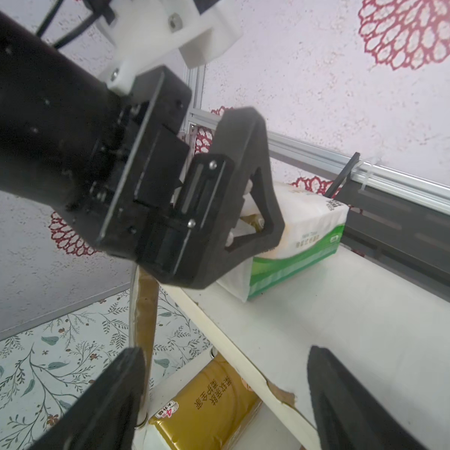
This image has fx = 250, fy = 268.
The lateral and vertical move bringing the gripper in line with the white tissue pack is 2.8 inches right and 0.0 inches up.
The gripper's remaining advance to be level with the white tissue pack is 4.7 inches.
